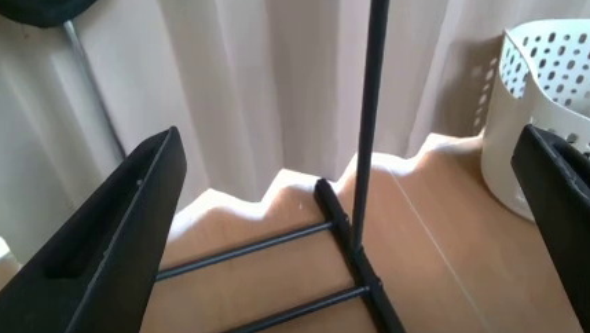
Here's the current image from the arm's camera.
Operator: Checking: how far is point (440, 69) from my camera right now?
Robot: 922 mm.
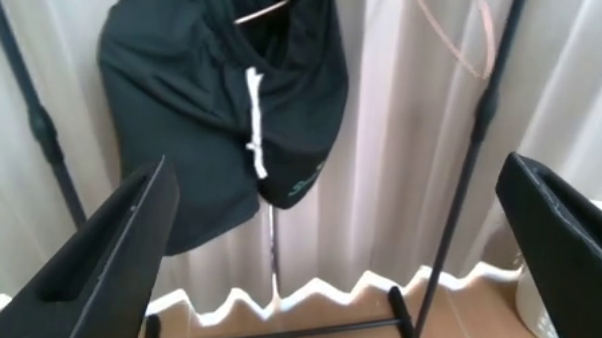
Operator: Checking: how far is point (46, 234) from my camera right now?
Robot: 1085 mm.
